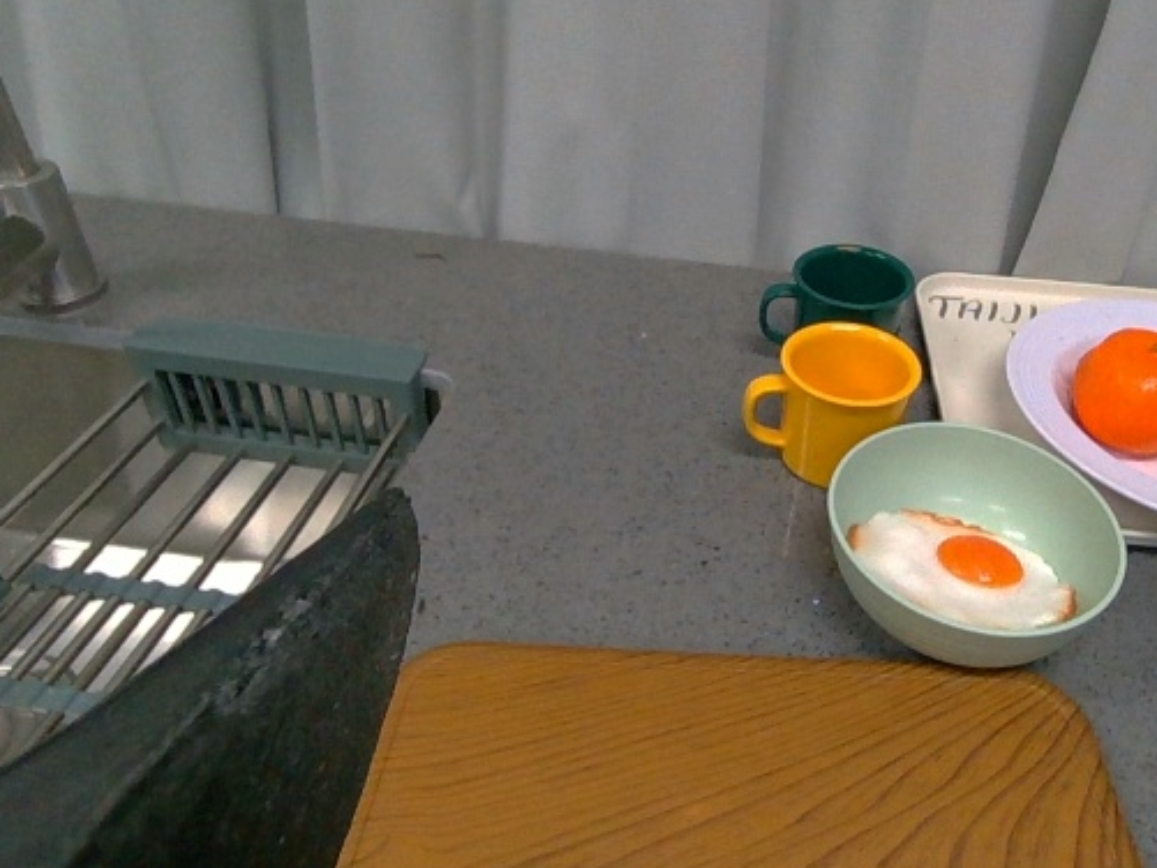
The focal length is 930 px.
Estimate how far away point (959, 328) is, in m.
0.654
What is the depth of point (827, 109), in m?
0.649
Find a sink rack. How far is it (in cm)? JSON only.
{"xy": [245, 439], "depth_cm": 62.2}
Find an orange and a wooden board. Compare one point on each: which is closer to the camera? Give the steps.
Orange: pixel (1139, 393), depth ≈ 51.4 cm
Wooden board: pixel (534, 767), depth ≈ 35.2 cm
Depths: 35.2 < 51.4
Answer: wooden board
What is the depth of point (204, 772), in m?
0.064
